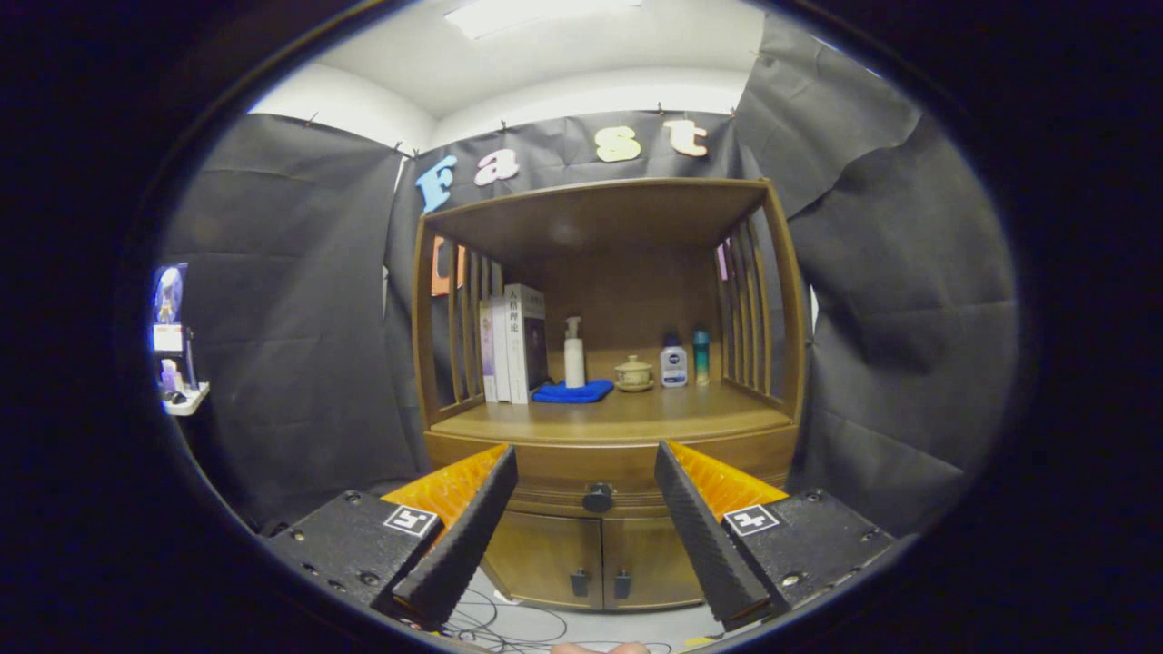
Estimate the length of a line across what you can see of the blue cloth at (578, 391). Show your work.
Real size ~ 15.8 cm
Edges: (533, 394), (610, 390)
Size in the image = sqrt((610 - 533)**2 + (394 - 390)**2) = 77 px
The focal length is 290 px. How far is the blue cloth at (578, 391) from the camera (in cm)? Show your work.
Depth = focal length * real size / size in the image = 290 * 15.8 / 77 = 59.5 cm
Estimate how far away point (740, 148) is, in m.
0.91
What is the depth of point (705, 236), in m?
0.55
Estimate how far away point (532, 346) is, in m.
0.61
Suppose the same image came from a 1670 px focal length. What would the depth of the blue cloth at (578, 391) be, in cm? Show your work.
Depth = focal length * real size / size in the image = 1670 * 15.8 / 77 = 342.7 cm
